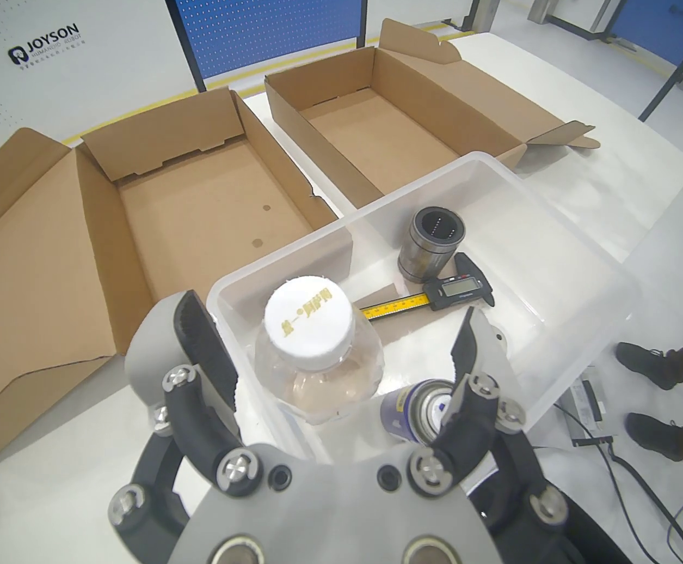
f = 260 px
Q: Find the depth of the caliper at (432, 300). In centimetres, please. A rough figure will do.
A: 28 cm
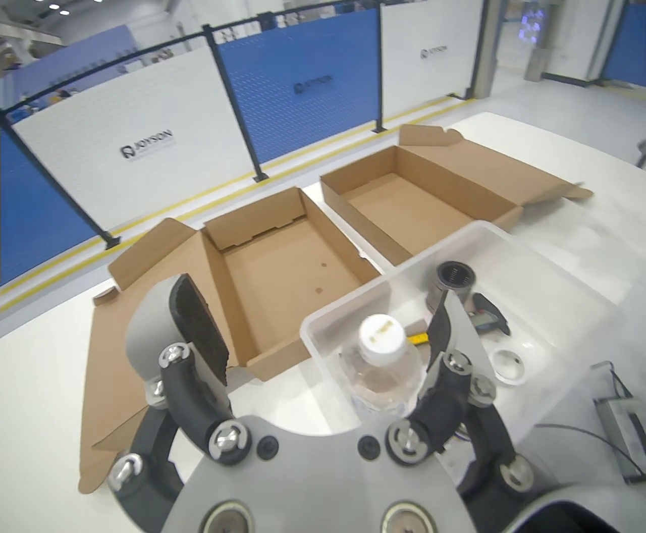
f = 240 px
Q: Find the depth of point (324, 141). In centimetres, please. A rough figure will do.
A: 255 cm
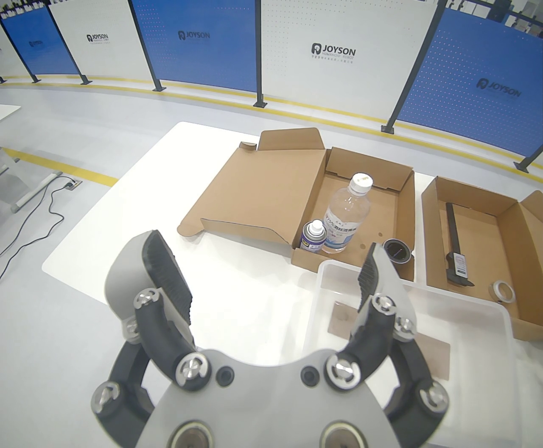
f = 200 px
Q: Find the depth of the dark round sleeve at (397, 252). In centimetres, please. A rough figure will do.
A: 36 cm
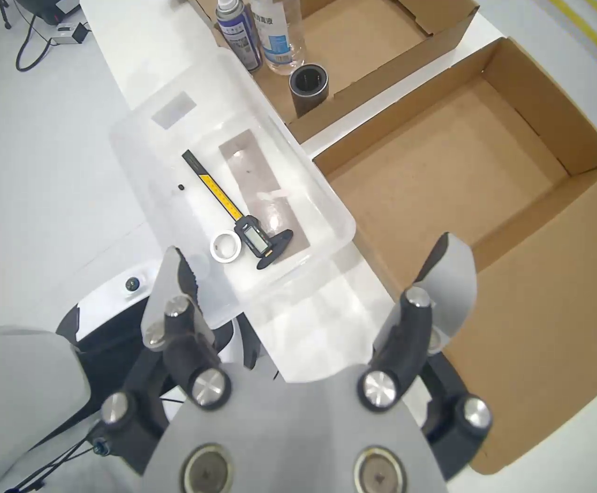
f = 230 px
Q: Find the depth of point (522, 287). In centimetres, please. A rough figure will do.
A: 24 cm
